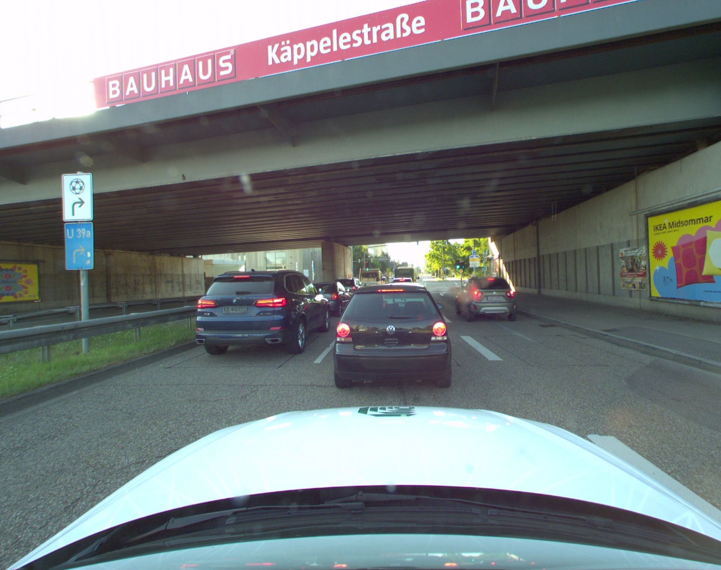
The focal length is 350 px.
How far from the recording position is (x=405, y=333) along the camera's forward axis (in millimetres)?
4427

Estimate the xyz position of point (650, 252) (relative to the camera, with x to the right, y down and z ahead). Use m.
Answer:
(9.22, -1.01, 10.37)

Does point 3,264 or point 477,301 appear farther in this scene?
point 3,264

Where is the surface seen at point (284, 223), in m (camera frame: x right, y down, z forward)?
(-4.64, -3.80, 21.58)

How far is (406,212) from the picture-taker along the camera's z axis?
19.2 meters

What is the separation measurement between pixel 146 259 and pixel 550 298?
36.5 m

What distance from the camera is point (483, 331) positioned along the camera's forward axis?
31.6ft

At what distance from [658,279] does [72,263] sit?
36936 mm

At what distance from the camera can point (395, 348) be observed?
4.47 m

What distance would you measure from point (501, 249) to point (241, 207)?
75.3ft

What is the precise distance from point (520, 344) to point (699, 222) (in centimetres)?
604

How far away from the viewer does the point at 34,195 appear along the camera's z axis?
1480cm

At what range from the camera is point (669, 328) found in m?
7.85

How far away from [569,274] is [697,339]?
1090cm

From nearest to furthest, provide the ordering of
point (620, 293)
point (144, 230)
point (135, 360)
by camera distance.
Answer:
1. point (135, 360)
2. point (620, 293)
3. point (144, 230)

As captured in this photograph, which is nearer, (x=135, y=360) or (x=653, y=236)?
(x=135, y=360)

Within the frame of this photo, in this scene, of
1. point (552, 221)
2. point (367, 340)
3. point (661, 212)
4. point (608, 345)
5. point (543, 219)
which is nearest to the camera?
point (367, 340)

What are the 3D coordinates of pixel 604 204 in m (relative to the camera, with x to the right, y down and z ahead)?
(9.77, -3.18, 13.12)

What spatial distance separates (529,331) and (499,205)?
10370 millimetres

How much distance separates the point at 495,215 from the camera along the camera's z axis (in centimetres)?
2071

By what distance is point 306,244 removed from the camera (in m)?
35.3

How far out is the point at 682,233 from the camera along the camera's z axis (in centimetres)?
904

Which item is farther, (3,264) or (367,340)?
(3,264)
